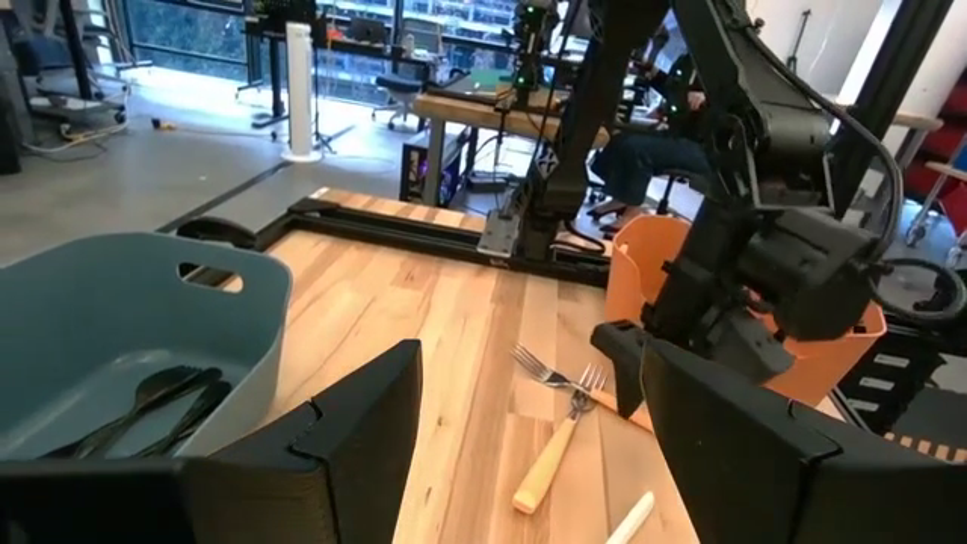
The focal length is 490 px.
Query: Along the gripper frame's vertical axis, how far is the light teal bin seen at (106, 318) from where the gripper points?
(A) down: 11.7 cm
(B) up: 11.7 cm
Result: A
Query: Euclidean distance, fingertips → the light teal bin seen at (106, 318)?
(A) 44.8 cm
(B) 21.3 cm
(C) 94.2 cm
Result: A
